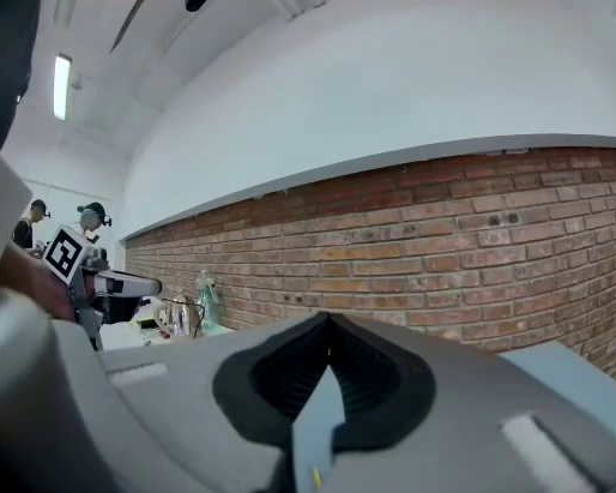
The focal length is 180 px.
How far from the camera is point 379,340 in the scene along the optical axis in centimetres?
7.1

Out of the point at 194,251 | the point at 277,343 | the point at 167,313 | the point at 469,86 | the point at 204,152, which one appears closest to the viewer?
the point at 277,343

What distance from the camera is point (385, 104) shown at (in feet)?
1.432

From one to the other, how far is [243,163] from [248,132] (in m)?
0.162

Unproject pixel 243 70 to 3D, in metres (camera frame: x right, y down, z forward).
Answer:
(-0.447, -1.107, 0.837)

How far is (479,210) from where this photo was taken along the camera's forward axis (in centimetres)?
41.7

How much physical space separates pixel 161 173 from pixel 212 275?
43.06 inches

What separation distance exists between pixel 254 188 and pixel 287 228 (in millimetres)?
211

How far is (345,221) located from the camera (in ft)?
2.092

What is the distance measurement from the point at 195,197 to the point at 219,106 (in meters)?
0.601

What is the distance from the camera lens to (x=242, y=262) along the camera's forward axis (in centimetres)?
88.5

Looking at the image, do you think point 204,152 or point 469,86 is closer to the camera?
point 469,86

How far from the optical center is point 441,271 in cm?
47.8

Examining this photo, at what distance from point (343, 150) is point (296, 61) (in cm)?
62.5

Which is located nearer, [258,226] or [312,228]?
[312,228]

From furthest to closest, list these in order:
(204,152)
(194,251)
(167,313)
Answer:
(194,251), (204,152), (167,313)

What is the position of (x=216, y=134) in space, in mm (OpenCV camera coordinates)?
(-532, -612, 869)

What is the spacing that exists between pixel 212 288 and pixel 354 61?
1197 mm

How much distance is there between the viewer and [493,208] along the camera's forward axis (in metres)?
0.394

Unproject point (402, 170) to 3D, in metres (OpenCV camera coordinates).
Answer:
(0.321, -0.257, 0.539)

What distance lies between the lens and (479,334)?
404 millimetres

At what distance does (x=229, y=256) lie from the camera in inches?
36.88

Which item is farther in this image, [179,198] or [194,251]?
[194,251]
